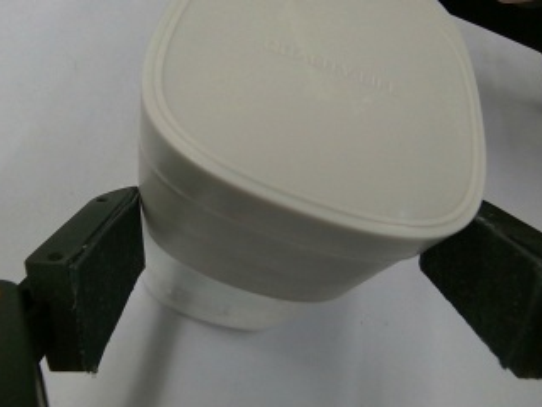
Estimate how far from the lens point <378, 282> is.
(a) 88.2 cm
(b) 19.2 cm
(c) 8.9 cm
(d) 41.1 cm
b
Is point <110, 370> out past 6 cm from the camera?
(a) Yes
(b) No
a
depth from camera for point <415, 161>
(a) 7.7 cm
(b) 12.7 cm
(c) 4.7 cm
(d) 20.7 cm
a
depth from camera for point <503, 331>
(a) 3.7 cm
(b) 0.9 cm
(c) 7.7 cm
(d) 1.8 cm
c
